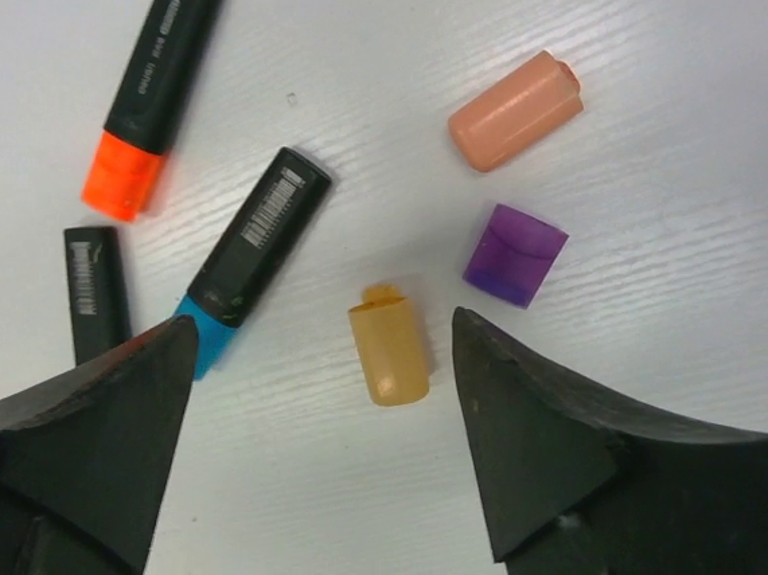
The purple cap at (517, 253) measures 1.0 inches across.
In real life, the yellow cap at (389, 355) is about 1.8 inches long.
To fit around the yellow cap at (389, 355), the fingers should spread 1.0 inches.
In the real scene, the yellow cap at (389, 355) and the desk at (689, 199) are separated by 4.7 inches, point to point.
